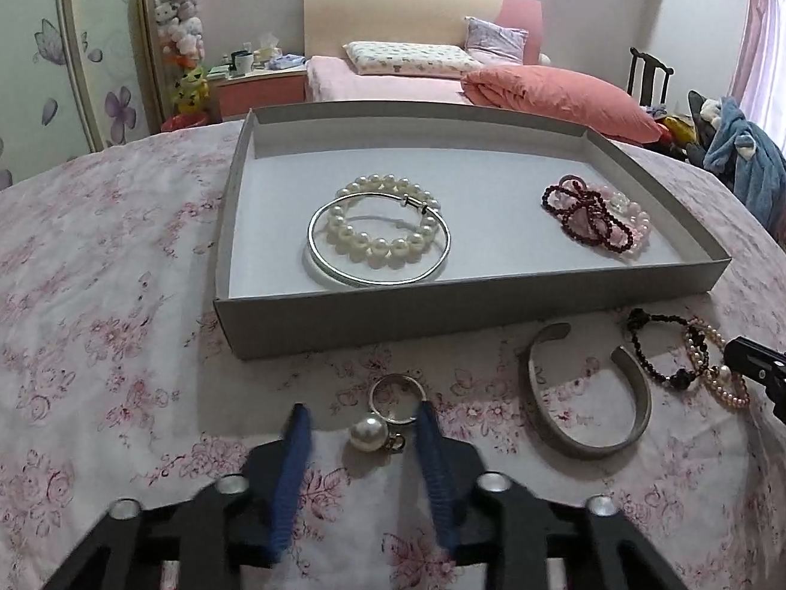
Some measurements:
Input: Which is nearer to the camera, would you say: the tray or the nightstand?
1. the tray
2. the nightstand
Output: 1.
Input: width check, the white pearl @ (369, 433) vs 0.03 meters: is it wider
1. Yes
2. No
Output: 2.
